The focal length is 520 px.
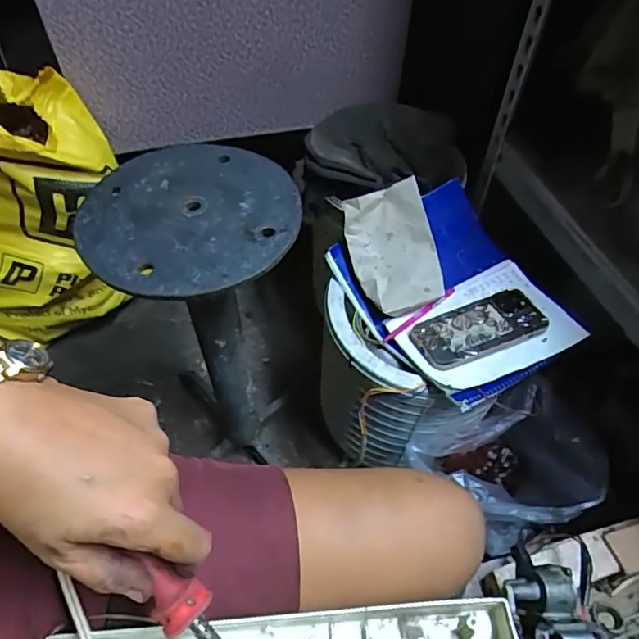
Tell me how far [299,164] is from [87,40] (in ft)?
1.163

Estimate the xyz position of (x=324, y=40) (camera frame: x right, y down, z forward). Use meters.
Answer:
(0.009, -0.461, 0.852)

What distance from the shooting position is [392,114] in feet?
2.961

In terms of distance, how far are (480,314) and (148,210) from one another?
42.8 centimetres

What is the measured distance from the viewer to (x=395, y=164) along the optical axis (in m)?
0.850

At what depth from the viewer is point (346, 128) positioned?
85.8 cm

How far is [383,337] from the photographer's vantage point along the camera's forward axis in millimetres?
706

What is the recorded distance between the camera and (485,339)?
64.7cm

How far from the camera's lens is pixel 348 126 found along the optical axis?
0.859 metres

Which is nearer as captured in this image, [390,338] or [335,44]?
[390,338]

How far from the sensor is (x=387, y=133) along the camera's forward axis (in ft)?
2.902

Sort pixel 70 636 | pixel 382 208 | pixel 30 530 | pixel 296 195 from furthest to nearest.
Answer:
pixel 382 208 → pixel 296 195 → pixel 70 636 → pixel 30 530

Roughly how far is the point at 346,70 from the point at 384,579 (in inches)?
33.16

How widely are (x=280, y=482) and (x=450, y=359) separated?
29.7 cm

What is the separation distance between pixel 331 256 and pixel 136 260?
31.0cm

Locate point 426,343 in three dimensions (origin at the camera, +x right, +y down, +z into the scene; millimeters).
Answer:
(136, 31, 655)

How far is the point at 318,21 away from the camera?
809 mm

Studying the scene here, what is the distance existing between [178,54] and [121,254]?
498mm

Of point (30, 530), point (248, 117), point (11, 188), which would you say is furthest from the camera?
point (248, 117)

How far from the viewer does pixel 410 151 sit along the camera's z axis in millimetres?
882

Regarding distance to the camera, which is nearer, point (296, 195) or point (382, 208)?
point (296, 195)

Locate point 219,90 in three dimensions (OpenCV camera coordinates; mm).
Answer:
(-170, -391, 880)

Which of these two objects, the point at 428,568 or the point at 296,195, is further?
the point at 296,195
